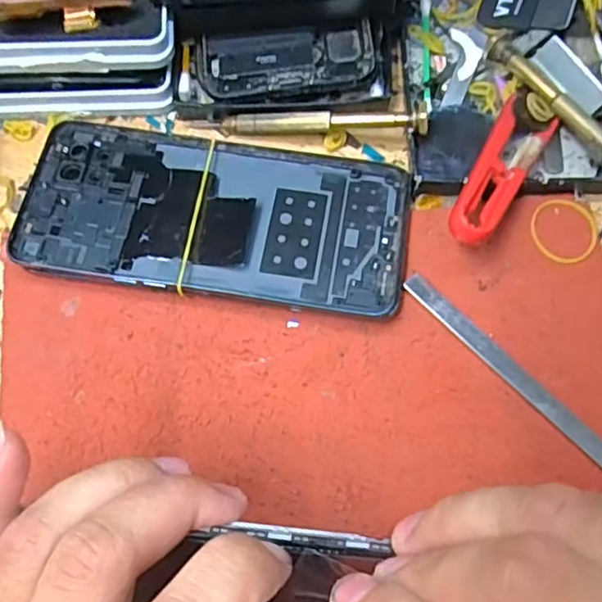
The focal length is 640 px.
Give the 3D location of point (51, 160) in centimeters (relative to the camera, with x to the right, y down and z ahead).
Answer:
(-11.0, -6.2, 28.0)

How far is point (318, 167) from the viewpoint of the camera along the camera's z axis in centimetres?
28.1

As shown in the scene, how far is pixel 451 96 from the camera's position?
291mm

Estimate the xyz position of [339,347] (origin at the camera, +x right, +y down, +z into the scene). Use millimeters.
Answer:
(16, 19, 261)

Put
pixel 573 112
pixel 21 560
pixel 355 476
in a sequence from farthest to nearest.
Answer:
pixel 573 112 → pixel 355 476 → pixel 21 560

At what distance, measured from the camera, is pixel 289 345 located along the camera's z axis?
26.2 centimetres

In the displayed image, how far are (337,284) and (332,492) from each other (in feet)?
0.27

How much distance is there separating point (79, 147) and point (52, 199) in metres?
0.03

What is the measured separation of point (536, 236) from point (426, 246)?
0.05m

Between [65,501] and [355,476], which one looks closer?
[65,501]

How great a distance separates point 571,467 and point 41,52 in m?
0.27

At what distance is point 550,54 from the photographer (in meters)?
0.28

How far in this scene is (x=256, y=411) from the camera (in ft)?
0.83

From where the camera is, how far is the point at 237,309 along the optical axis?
267mm

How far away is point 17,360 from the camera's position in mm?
261

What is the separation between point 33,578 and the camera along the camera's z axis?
155mm

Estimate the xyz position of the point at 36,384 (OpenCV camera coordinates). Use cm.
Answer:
(-10.7, 3.4, 25.7)

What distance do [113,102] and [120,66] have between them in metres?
0.02

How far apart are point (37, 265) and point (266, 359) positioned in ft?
0.34

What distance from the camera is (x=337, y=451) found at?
0.25 meters

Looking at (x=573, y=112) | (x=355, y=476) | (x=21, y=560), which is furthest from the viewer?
(x=573, y=112)

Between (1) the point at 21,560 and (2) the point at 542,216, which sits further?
(2) the point at 542,216
